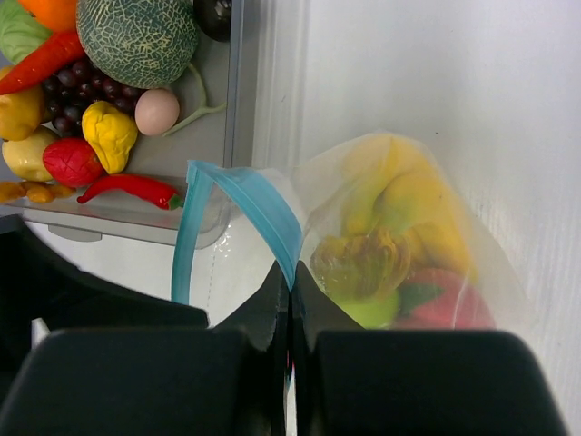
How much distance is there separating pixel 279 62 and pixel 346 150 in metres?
0.125

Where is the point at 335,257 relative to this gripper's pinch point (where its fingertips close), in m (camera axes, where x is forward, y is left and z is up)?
(0.213, -0.044, -0.017)

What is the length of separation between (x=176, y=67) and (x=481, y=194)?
331 millimetres

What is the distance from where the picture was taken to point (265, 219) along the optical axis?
0.126 meters

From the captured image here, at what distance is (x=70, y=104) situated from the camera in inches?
17.63

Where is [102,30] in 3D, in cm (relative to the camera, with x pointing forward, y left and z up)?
(32.9, 18.0, 17.9)

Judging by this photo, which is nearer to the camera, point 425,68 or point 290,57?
point 425,68

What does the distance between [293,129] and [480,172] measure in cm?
19.1

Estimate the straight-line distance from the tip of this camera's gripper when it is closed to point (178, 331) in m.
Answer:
0.116

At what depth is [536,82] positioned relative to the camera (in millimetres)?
298

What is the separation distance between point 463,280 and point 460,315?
0.111 feet

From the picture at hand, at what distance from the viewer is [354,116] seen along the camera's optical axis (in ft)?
1.182

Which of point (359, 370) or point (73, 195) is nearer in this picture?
point (359, 370)

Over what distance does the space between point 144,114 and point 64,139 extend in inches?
5.25

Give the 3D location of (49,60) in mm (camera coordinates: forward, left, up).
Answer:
(410, 285, 188)

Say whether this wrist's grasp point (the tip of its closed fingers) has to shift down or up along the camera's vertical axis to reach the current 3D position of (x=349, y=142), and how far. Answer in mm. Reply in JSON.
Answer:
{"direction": "up", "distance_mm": 101}

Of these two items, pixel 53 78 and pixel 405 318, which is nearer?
pixel 405 318

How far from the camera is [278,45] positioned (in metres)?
0.386

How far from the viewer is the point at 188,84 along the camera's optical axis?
1.410 feet

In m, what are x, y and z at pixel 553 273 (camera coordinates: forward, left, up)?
(0.304, -0.224, -0.045)

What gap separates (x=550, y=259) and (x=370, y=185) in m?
0.169

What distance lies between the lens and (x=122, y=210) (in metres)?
0.463

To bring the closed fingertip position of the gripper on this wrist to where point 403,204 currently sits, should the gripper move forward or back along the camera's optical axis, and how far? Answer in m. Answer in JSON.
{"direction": "forward", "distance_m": 0.193}

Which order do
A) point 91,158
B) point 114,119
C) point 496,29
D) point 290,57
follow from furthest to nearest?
point 91,158
point 114,119
point 290,57
point 496,29

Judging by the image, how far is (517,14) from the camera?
29.9 centimetres

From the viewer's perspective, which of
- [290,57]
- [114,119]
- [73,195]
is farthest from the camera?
[73,195]

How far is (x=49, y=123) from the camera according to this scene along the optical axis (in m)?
0.489
